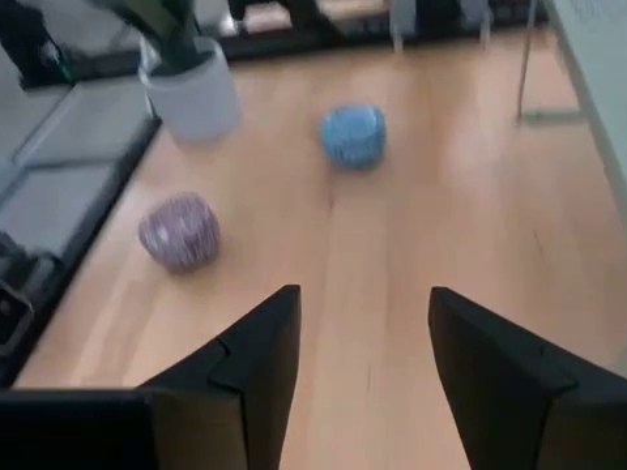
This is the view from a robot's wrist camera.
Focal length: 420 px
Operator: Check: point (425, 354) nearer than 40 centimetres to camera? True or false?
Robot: True.
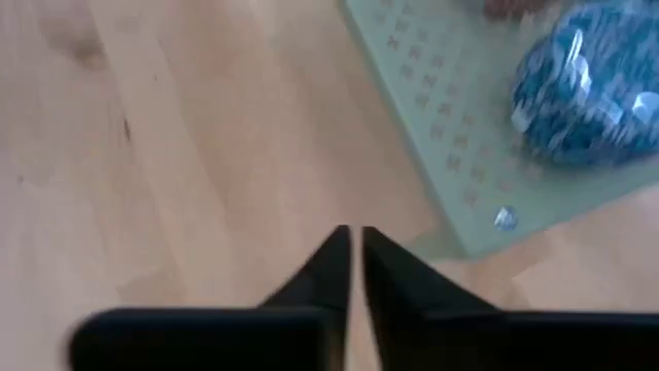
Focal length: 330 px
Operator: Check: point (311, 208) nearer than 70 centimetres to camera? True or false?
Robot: True.
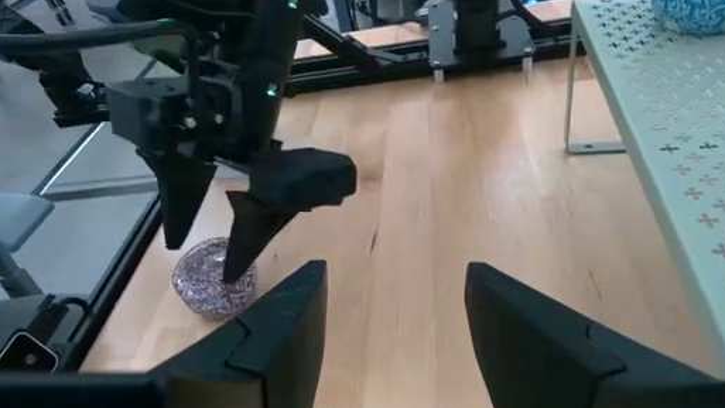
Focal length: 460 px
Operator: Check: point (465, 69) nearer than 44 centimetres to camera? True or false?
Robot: False.
